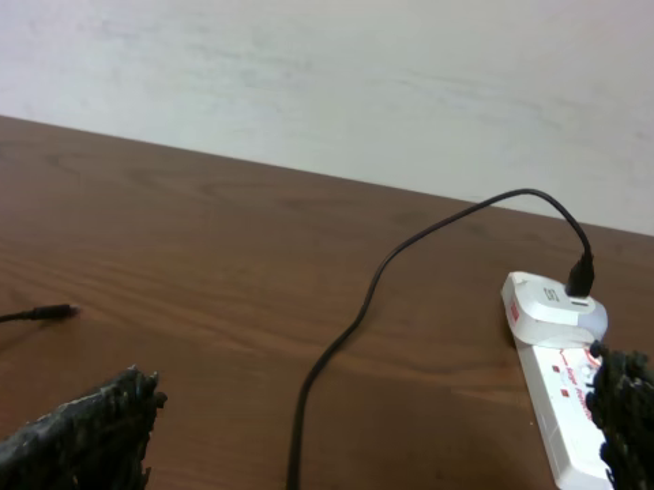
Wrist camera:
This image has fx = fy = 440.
**How far off is the socket at x=557, y=395 from the hand's fingertips? Round it. Reply in plain English.**
Around 24 centimetres, I'd say.

